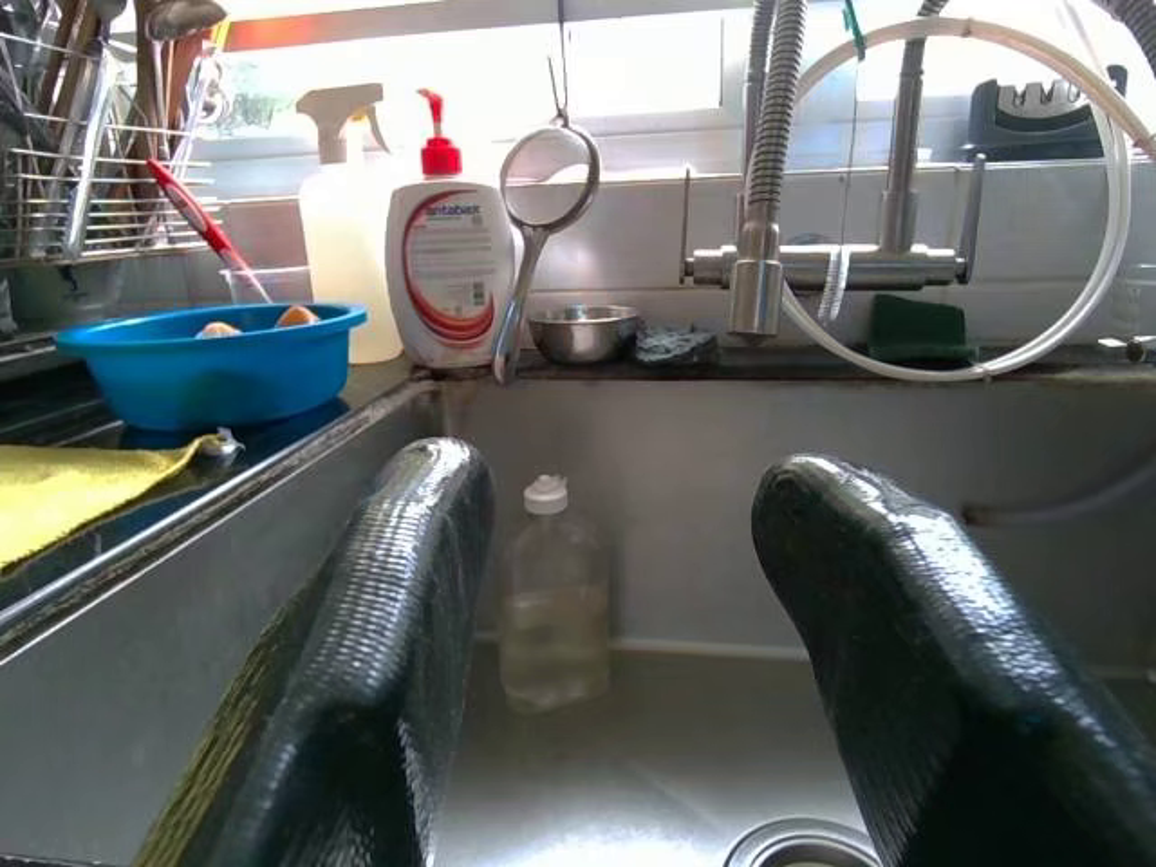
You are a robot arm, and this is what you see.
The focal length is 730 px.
Q1. To bring the drain at (x=792, y=840) horizontally closer to the utensil at (x=539, y=208), is moving it rightward in the image the wrong way?
A1. Yes.

Q2. With two side-by-side cameras at this spot, which would have the smaller pixel offset between views: the faucet at (x=752, y=270) or the utensil at (x=539, y=208)?
A2. The utensil.

Q3. Moving the utensil at (x=539, y=208) and the faucet at (x=752, y=270) only sideways so that one eclipses the other as seen from the camera, which gets eclipsed, the utensil at (x=539, y=208) or the faucet at (x=752, y=270)?
A3. The utensil.

Q4. If the image were displayed upside down on a monitor, which of the drain at (x=792, y=840) or the faucet at (x=752, y=270) would a viewer see further down the screen?
A4. The faucet.

Q5. Suppose the faucet at (x=752, y=270) gets nudged to the right in the picture; would it end up more centred?
A5. No.

Q6. If the utensil at (x=539, y=208) is towed to the left on screen, is it being pulled toward the faucet at (x=752, y=270)?
A6. No.

